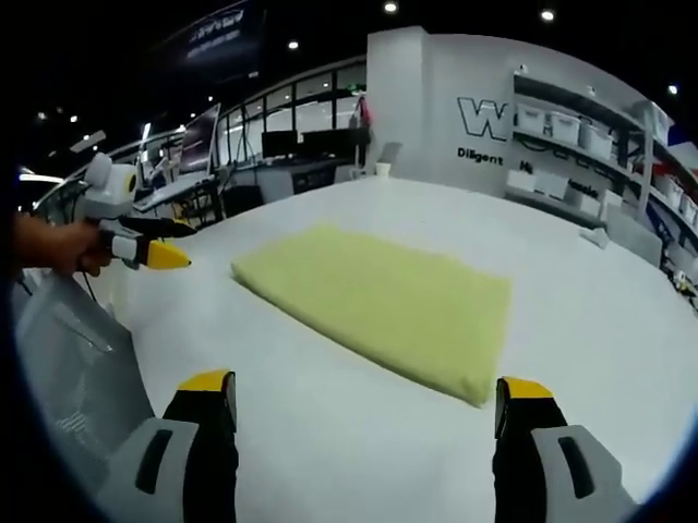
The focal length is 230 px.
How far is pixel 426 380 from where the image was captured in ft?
0.57

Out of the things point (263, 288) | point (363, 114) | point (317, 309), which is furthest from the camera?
point (363, 114)

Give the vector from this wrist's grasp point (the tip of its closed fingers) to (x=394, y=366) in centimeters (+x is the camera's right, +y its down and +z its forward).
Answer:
(1.7, 2.7, 6.3)

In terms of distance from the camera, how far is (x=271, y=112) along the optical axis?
12.696ft

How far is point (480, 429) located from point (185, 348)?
0.990 feet

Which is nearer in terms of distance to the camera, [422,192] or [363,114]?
[422,192]

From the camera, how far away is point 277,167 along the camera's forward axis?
2065 mm

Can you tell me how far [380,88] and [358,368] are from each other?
2.94m

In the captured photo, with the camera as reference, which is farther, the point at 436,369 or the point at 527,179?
the point at 527,179

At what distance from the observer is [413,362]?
188 millimetres

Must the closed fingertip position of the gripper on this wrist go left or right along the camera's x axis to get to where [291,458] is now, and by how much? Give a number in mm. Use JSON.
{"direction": "left", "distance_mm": 62}

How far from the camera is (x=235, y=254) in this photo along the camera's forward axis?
38.7 centimetres

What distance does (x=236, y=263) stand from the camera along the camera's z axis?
31.8 cm

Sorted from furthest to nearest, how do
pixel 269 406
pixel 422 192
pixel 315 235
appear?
1. pixel 422 192
2. pixel 315 235
3. pixel 269 406

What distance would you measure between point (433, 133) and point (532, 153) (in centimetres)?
117.6

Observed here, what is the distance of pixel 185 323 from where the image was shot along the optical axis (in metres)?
0.23

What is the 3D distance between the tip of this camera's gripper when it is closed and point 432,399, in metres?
0.08

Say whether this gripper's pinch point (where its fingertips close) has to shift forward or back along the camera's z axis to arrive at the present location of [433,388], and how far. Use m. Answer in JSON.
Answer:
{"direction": "forward", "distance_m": 0.044}

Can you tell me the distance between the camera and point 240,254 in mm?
384

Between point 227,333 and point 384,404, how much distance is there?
183mm

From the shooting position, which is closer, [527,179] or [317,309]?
[317,309]

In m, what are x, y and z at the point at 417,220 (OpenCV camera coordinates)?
(0.130, -0.124, 0.528)

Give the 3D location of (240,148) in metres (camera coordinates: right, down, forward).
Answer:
(-3.192, -3.262, 4.798)

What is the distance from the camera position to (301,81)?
3.16 metres

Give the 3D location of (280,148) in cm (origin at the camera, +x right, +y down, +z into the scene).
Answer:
(-104.9, -160.3, 253.4)

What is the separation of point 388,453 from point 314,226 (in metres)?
0.44

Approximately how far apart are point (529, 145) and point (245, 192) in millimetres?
3226
